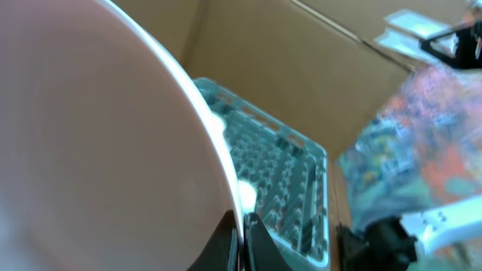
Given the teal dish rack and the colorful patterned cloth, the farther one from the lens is the colorful patterned cloth.
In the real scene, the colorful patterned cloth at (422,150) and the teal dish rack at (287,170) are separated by 54.5cm, point to point.
